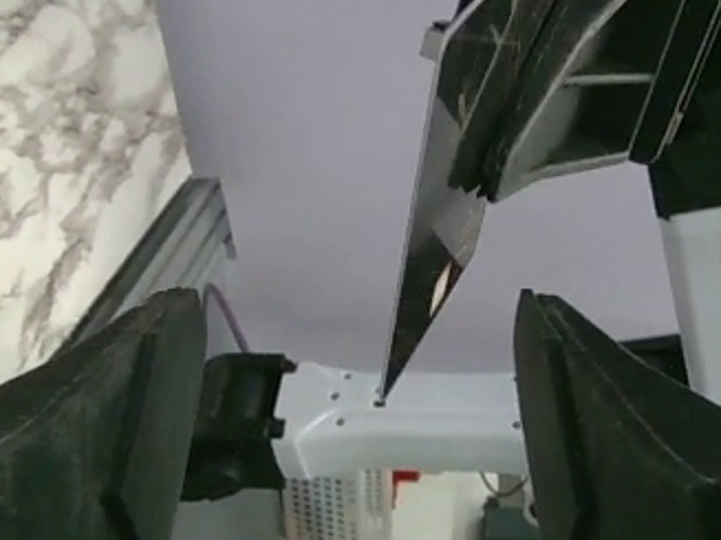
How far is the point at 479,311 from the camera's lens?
87.1 cm

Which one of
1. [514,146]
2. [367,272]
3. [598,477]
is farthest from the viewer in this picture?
[367,272]

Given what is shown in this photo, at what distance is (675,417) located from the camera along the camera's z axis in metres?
0.090

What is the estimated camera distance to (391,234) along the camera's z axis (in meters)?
0.851

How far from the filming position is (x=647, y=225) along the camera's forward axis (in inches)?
30.97

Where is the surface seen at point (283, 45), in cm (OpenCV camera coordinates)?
(-6.8, -19.9, 75.5)

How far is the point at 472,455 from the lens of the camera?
0.533m

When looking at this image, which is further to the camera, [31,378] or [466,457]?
[466,457]

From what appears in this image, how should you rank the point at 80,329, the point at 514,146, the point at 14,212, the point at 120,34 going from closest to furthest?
1. the point at 514,146
2. the point at 14,212
3. the point at 80,329
4. the point at 120,34

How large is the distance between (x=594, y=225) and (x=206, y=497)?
42.4 centimetres

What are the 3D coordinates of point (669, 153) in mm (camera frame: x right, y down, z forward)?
(118, -45, 323)

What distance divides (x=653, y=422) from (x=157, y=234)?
2.239ft

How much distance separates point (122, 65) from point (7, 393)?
61.3 cm

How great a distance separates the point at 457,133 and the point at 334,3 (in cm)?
58.7

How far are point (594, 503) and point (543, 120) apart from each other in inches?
4.54

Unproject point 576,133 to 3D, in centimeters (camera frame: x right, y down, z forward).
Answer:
(5.8, -3.6, 22.6)

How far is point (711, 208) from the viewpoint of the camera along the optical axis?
0.342 metres

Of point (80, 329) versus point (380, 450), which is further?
point (80, 329)

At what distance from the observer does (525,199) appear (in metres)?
0.787

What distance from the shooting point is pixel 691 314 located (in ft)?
1.261

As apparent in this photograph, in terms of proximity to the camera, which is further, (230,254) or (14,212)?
(230,254)

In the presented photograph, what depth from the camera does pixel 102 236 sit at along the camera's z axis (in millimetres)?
647

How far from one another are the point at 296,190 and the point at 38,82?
320 millimetres
